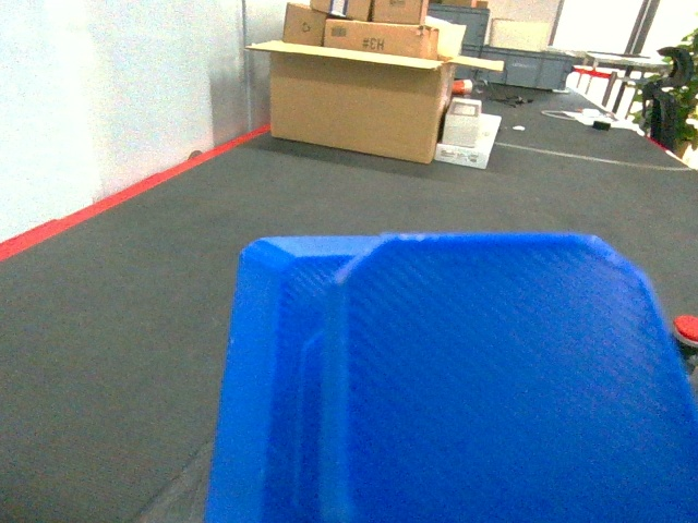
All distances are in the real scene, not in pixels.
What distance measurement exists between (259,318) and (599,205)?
112.3cm

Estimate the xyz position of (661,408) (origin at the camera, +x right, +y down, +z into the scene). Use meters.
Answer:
(0.047, 0.021, 0.068)

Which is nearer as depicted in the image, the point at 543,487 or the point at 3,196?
the point at 543,487

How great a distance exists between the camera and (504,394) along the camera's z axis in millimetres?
66

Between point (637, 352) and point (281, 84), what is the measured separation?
1.252 metres

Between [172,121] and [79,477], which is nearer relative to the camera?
[79,477]

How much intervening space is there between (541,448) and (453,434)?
0.56 inches

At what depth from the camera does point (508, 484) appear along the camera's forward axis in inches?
2.46

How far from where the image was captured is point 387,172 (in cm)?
109.7

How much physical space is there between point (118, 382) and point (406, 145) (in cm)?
92.4

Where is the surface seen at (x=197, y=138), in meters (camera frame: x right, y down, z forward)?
(-0.404, -0.335, 1.103)

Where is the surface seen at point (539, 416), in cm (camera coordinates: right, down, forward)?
(2.7, 2.2, 6.6)

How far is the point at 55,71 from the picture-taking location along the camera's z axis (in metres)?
0.709

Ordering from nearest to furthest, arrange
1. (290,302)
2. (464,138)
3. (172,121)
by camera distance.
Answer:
(290,302)
(172,121)
(464,138)

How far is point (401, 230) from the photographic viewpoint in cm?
81.7

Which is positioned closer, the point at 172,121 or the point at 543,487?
the point at 543,487

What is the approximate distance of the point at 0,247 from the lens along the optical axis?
66.1 centimetres

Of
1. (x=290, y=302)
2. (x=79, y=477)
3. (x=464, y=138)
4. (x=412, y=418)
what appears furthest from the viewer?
(x=464, y=138)

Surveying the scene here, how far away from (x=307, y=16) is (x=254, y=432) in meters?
1.279

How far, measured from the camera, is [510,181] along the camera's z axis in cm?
112.1

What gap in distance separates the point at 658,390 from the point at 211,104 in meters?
1.227

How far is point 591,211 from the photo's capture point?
0.990m

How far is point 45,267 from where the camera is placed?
62.2 cm
